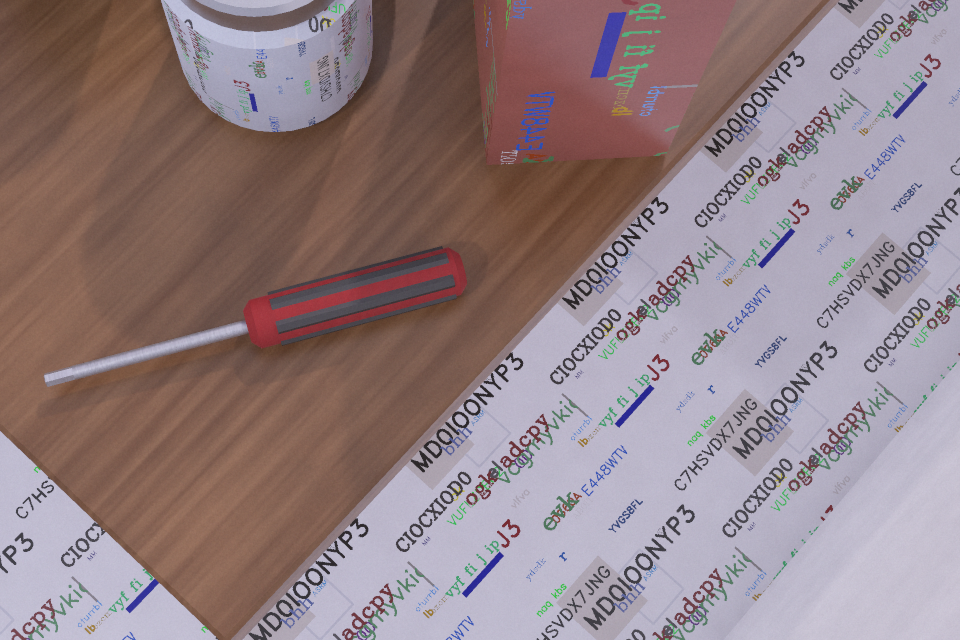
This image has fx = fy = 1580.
Between the spot at pixel 702,155 and the screwdriver at 314,308, how far is it? -> Roughly 99.0 cm.
Nearer to camera: the spot at pixel 565,5, or the screwdriver at 314,308? -> The spot at pixel 565,5.
How far away from the viewer does the spot at pixel 7,163 sit? -> Roughly 58.4 cm.
What's the distance from my viewpoint to the spot at pixel 295,300? -> Roughly 55.7 cm.
Does the gap between the lens and the spot at pixel 702,155 exceed 300 cm? (Y/N) -> N.
